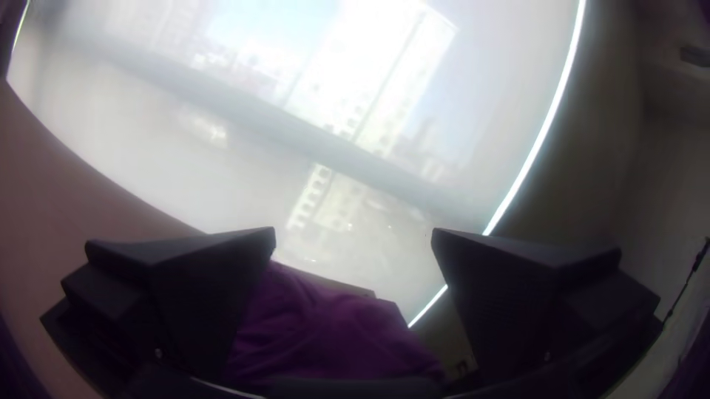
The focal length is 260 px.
> Compute the depth of the spot at pixel x=381, y=74 in camera coordinates. Answer in meters. Tell me briefly.
Maybe 0.452 metres.
> Relative to the camera, is the spot at pixel x=419, y=280 farther off than the spot at pixel x=346, y=33? Return a boolean.
True
> The spot at pixel x=518, y=77 vs the spot at pixel x=168, y=49, which is nearer the lens? Answer in a sentence.
It's the spot at pixel x=168, y=49.
> How far from the camera would you say the spot at pixel x=409, y=109 is, in meters? Tell me briefly.
Somewhere near 0.480 metres.
> What's the z-distance of the spot at pixel x=368, y=88 from the camera, in meters? Tell me briefly.
Approximately 0.456 metres.
